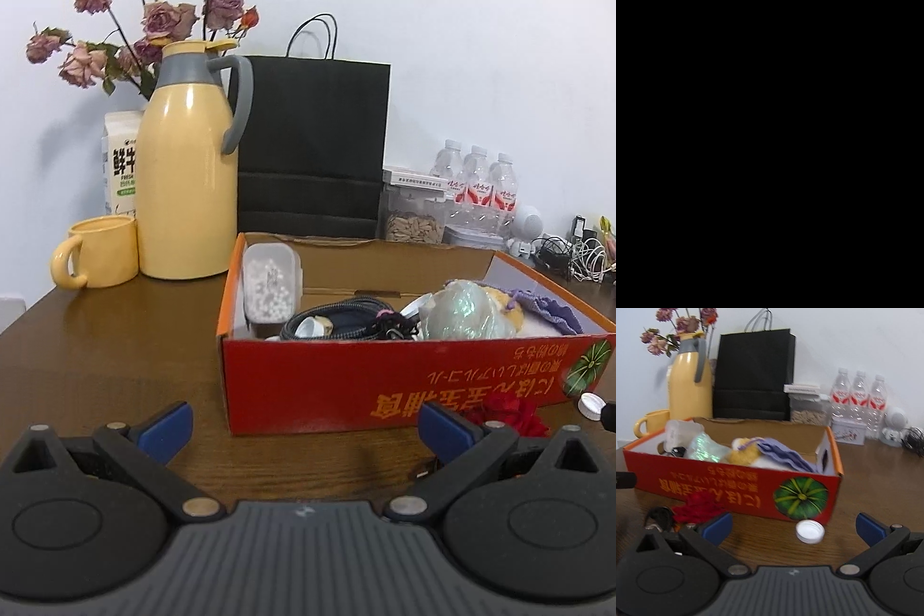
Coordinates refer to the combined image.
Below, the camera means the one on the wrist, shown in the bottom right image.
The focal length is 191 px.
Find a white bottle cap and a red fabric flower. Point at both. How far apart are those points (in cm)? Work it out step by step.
White bottle cap: pixel (810, 531), depth ≈ 20.1 cm
Red fabric flower: pixel (699, 507), depth ≈ 18.3 cm
Offset in the image plane ≈ 12.1 cm
Depth offset = 20.1 − 18.3 = 1.8 cm
Distance = √(offset in the image plane² + depth offset²) = √(12.1² + 1.8²) = 12.2 cm
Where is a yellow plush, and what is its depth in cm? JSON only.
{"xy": [743, 453], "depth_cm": 23.7}
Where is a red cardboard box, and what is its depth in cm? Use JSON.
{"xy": [733, 486], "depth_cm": 20.9}
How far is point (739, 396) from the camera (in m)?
0.562
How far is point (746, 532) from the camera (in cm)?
20.2
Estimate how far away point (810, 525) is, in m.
0.209
